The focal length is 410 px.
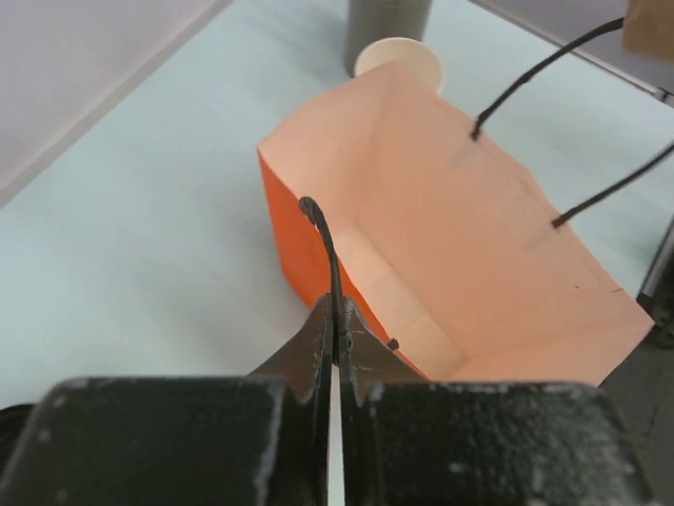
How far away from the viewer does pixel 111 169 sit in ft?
1.73

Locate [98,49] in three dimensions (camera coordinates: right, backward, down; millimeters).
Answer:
(-313, -526, -268)

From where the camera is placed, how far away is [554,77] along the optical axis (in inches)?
23.86

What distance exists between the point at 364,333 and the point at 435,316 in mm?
354

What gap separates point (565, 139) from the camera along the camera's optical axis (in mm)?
568

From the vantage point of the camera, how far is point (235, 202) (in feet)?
1.70

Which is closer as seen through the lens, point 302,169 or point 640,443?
point 302,169

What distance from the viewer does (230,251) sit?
497 mm

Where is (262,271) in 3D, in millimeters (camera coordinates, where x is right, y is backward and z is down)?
(-93, -490, 18)

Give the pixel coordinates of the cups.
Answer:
[400, 58]

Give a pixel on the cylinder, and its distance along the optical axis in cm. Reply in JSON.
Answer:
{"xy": [388, 26], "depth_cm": 48.2}

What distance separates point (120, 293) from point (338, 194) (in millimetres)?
288

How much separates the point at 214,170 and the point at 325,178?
24.0cm

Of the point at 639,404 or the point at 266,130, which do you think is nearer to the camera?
the point at 639,404

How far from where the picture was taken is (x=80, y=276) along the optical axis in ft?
1.57

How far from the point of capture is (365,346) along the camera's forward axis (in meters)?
0.10

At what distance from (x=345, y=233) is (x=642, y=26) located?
34.3 centimetres

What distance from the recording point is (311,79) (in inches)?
23.12

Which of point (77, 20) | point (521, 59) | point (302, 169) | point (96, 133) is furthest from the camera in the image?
point (521, 59)
